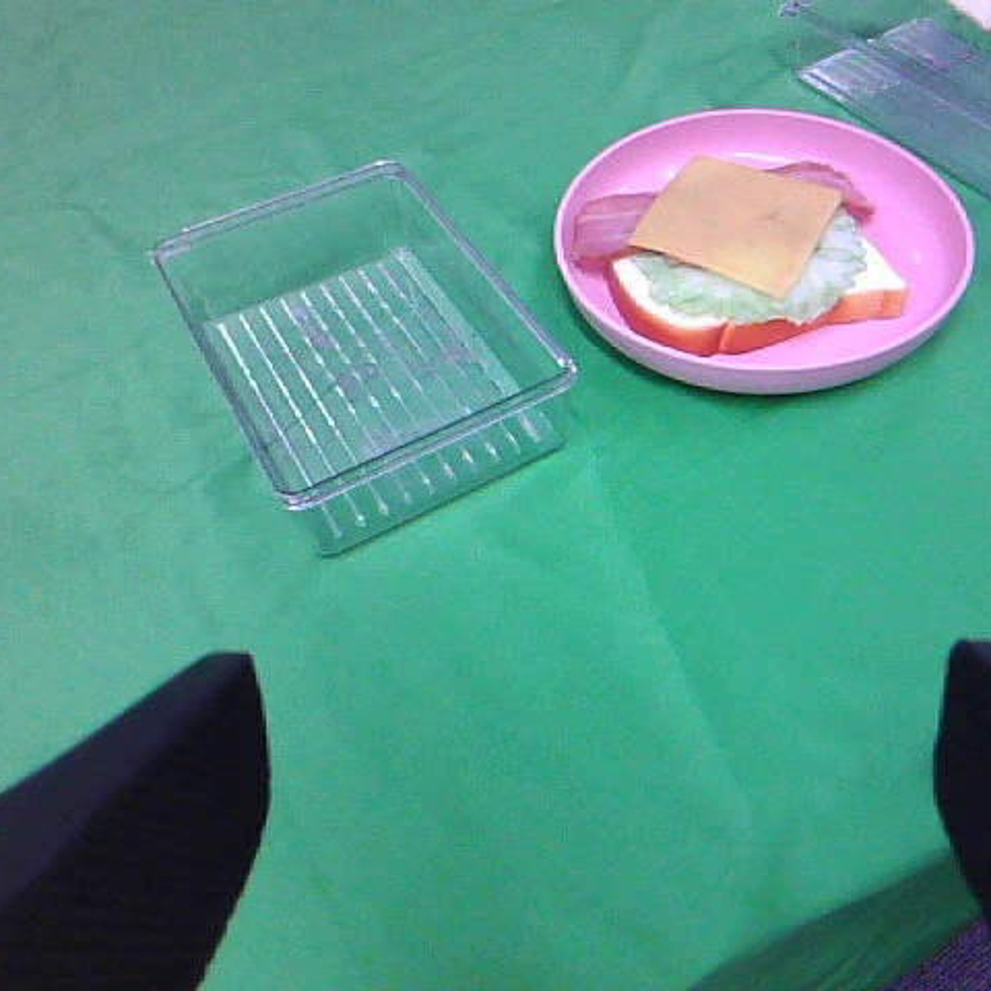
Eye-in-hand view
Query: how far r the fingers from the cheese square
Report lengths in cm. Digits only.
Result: 43.4
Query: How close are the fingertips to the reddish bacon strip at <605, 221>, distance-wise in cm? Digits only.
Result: 43.9
